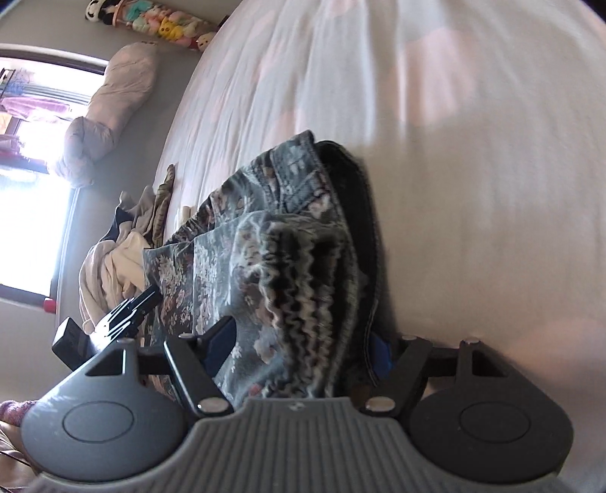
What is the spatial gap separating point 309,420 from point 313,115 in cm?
19.4

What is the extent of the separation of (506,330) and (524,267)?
2.2 cm

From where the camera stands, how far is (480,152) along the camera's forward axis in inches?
3.65

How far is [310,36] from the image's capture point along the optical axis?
0.220 meters

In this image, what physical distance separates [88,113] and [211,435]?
6.153ft

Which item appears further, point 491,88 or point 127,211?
point 127,211

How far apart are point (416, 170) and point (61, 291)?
1887 mm

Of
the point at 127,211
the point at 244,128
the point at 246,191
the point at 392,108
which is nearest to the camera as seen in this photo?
the point at 392,108

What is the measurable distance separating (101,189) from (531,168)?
1.850 m

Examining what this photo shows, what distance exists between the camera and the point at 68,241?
1256 millimetres

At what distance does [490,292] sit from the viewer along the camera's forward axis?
84mm

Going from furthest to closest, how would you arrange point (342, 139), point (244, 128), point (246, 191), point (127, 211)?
point (127, 211)
point (244, 128)
point (246, 191)
point (342, 139)

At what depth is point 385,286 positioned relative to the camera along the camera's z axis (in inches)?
4.72

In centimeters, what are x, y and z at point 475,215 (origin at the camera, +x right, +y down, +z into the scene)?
(6.7, -1.5, 9.3)

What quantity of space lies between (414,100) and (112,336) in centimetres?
45.3

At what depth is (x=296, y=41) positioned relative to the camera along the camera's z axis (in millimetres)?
242

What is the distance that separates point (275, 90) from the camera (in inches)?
9.88

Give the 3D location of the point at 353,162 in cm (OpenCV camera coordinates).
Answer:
(2.6, -4.6, 13.4)

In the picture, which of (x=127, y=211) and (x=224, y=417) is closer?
(x=224, y=417)

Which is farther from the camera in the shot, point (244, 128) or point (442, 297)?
point (244, 128)

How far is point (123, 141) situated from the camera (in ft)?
4.581

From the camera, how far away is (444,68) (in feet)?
0.350

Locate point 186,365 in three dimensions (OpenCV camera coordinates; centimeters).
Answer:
(-3.3, 3.2, 7.2)
